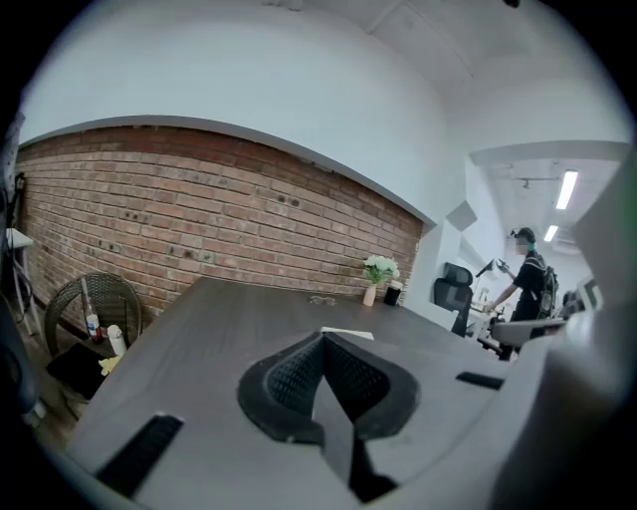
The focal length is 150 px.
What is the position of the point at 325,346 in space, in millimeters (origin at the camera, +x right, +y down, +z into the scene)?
(5, 64, 98)

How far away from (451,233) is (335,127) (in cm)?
116.7

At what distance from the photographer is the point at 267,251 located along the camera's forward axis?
27.70 inches

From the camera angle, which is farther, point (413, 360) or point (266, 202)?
point (266, 202)

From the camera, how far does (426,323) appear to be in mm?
682

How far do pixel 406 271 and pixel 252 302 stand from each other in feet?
3.66

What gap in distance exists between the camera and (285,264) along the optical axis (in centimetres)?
74.6

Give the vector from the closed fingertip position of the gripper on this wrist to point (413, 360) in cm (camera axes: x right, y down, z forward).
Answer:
(27.5, 26.0, 24.5)

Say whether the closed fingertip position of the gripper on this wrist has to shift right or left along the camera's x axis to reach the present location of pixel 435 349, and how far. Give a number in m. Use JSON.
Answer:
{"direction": "right", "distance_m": 0.430}

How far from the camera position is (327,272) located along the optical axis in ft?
2.76

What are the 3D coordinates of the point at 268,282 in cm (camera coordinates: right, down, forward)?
(-25.7, 13.2, 72.7)

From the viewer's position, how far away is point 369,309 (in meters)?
0.75

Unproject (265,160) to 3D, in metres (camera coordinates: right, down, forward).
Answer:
(-0.259, -0.456, 0.626)

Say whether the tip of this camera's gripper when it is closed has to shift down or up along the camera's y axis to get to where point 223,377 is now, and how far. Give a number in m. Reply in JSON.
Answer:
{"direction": "down", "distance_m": 0.167}

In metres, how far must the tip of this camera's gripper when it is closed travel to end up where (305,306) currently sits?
0.53

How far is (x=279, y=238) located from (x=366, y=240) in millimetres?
529

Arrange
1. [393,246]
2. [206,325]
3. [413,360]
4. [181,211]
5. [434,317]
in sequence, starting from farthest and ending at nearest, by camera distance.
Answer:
1. [393,246]
2. [434,317]
3. [181,211]
4. [413,360]
5. [206,325]

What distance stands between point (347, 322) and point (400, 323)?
11.44 inches

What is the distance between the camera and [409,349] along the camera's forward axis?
0.42 m

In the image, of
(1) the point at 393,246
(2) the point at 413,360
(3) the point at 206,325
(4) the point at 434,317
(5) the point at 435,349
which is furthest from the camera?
(1) the point at 393,246

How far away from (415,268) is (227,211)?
134.5 cm

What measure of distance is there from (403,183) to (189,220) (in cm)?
115.0

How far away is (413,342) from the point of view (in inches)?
18.58

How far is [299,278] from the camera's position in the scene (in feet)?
2.57

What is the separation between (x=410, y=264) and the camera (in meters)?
1.11

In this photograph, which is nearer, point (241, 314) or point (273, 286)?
point (241, 314)

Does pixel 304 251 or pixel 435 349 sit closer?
pixel 435 349
